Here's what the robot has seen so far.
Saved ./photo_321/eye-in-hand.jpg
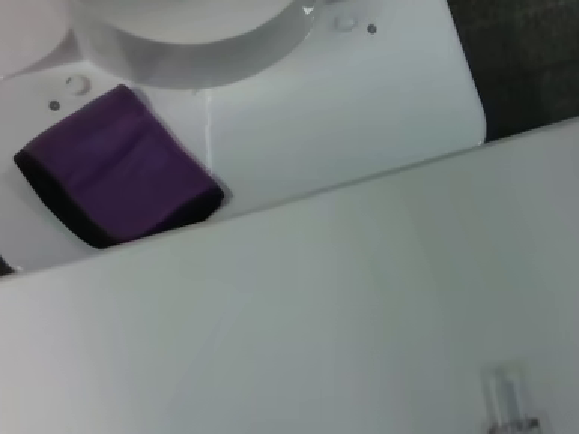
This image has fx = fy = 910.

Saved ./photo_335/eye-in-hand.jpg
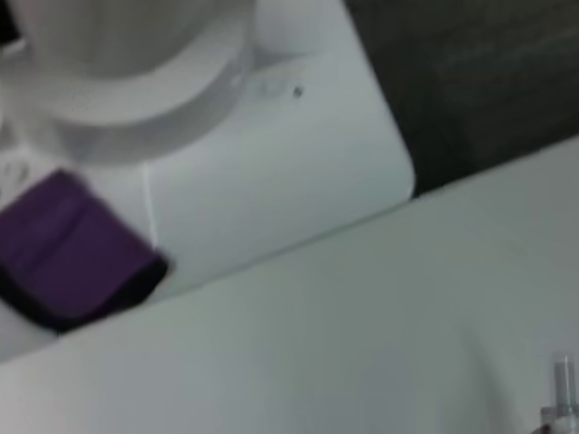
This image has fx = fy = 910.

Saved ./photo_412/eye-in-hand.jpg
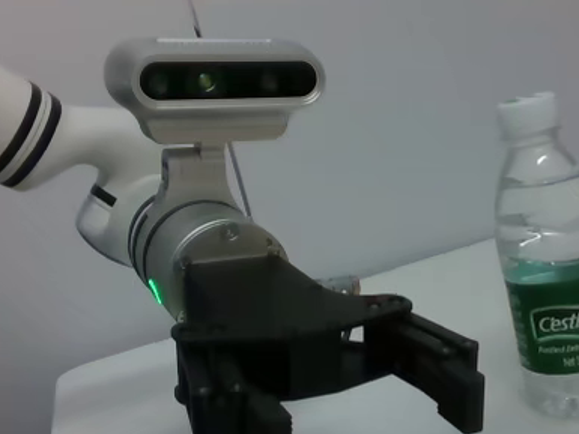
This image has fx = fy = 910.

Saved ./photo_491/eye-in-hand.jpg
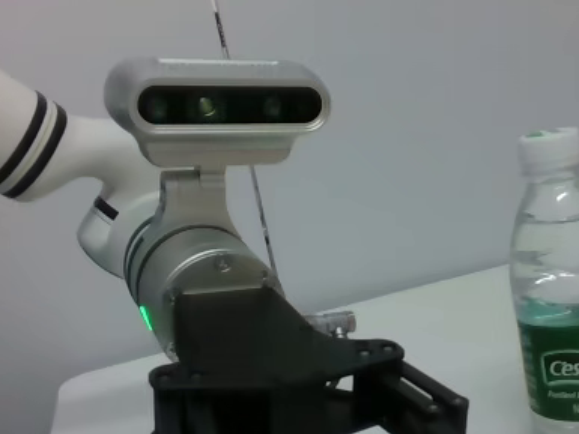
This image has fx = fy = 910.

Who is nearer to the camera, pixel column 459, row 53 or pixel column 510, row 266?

Pixel column 510, row 266

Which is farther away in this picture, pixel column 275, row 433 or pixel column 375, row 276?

Pixel column 375, row 276

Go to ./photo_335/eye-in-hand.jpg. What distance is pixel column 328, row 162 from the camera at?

~79.5 centimetres

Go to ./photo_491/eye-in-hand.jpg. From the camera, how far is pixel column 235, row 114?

~36.5 centimetres

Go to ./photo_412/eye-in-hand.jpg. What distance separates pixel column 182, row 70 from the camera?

~36.6 centimetres

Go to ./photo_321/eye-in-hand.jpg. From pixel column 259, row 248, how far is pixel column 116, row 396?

~4.2 centimetres

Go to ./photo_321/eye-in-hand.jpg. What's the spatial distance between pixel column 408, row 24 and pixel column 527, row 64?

~28.8 centimetres

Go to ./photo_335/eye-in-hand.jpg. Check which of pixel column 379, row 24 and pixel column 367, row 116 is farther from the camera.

Pixel column 379, row 24

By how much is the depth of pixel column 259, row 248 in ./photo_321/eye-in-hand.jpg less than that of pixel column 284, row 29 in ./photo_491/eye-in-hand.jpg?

66.4 centimetres

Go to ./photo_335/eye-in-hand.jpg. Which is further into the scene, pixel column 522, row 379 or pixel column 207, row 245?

Pixel column 207, row 245

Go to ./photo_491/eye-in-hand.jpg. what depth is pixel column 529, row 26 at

~88.9 centimetres

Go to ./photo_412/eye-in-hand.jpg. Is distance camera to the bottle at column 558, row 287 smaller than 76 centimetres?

Yes

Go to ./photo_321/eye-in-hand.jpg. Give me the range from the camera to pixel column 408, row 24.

~77.1 centimetres

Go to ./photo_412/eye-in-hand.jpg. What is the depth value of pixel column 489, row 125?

~93.3 centimetres

